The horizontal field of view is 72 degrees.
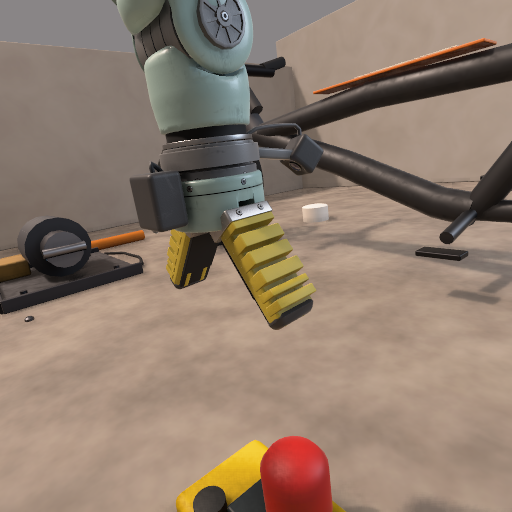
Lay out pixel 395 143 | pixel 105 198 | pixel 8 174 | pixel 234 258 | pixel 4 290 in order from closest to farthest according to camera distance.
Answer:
pixel 234 258
pixel 4 290
pixel 8 174
pixel 105 198
pixel 395 143

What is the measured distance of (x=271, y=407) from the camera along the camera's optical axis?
60.0 cm

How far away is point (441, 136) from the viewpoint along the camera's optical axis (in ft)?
10.661

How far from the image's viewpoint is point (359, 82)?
109.9cm

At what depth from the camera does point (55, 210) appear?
2.924 metres

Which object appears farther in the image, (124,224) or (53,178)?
(124,224)

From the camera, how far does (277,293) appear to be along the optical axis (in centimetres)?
21.5

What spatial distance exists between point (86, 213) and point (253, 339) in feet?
8.994

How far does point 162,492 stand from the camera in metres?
0.466

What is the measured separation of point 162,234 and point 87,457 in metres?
2.059

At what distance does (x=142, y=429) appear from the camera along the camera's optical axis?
58.8 cm

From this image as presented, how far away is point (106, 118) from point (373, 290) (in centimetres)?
294.6

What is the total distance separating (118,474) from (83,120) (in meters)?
3.137

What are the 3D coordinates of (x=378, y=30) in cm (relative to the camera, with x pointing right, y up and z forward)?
(119.9, 220.7, 344.0)

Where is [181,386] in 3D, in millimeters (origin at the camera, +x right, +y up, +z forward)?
(-147, -257, 692)

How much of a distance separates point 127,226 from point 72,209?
461 millimetres

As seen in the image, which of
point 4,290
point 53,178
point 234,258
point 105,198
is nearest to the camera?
point 234,258

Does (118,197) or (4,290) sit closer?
(4,290)

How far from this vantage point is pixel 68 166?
2946 millimetres

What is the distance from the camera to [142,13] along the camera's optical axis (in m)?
0.197

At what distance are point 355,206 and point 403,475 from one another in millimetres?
2343

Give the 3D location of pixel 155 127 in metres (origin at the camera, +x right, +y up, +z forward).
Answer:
(-0.964, 1.233, 3.371)

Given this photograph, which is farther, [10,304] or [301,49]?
[301,49]
